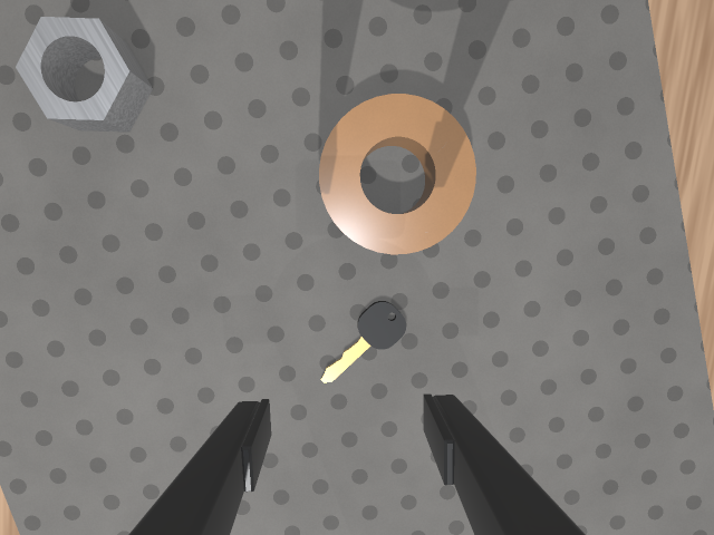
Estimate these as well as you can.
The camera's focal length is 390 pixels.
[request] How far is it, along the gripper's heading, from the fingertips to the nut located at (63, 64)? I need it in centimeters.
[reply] 8.7
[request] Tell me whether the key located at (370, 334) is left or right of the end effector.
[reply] right
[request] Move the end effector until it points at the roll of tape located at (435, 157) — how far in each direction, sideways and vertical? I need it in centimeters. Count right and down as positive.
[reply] [+3.8, -7.1]
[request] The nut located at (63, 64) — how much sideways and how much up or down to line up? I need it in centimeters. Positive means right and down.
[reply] [-11.8, -11.0]
